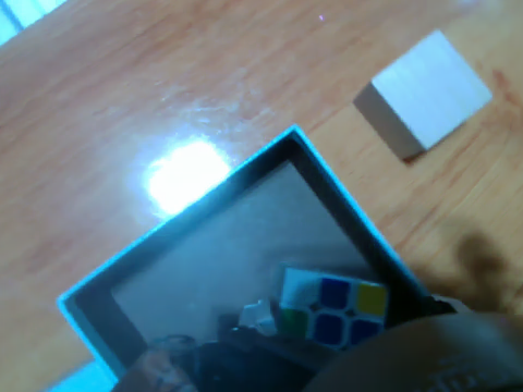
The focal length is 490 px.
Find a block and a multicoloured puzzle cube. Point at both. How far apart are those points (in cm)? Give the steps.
Block: pixel (423, 96), depth ≈ 27.3 cm
Multicoloured puzzle cube: pixel (331, 304), depth ≈ 25.5 cm
Difference in the image plane ≈ 12.3 cm
Depth difference = 27.3 - 25.5 = 1.8 cm
Distance = √(difference in the image plane² + depth difference²) = √(12.3² + 1.8²) = 12.4 cm
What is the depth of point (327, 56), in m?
0.324
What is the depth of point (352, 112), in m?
0.322
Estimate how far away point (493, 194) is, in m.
0.321
